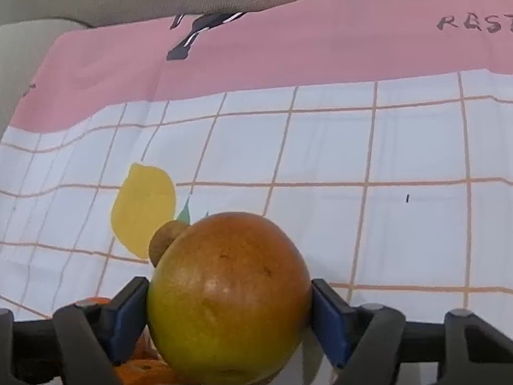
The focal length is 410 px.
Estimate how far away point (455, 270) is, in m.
0.140
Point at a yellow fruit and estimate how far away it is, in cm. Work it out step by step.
Position in the image: (144, 203)
Edge pixels: (125, 246), (162, 170)
Apparent size = √((162 - 125)² + (246 - 170)²) = 85 px
Physical size ≈ 5.2 cm
Distance = focal length × physical size / apparent size = 410 × 5.2 / 85 = 25.1 cm
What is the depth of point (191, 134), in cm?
25.5
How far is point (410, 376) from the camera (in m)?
0.117
